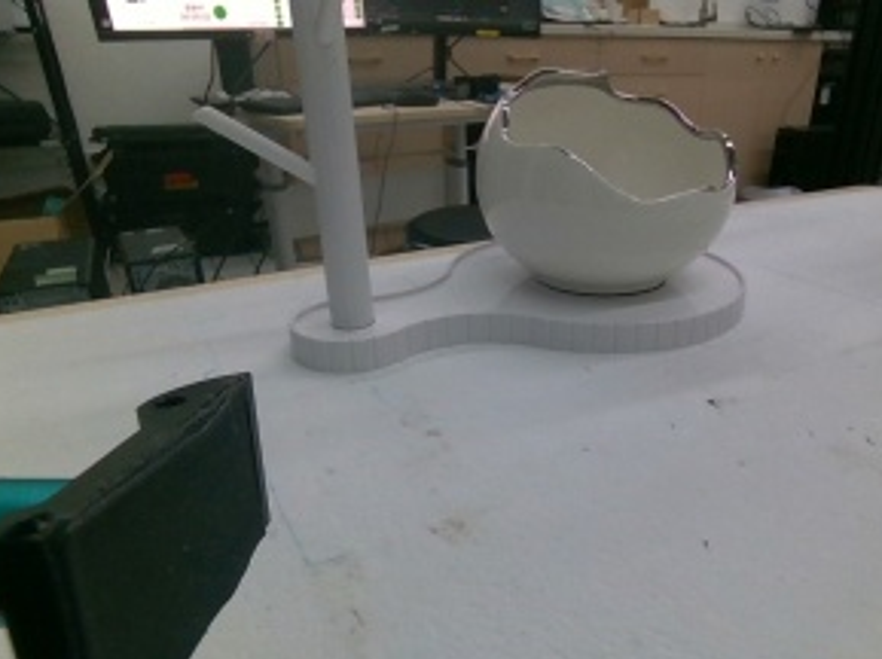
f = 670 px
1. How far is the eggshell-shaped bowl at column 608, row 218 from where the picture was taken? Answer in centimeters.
30.3 centimeters
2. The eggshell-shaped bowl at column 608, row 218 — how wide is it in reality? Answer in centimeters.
12.4 centimeters
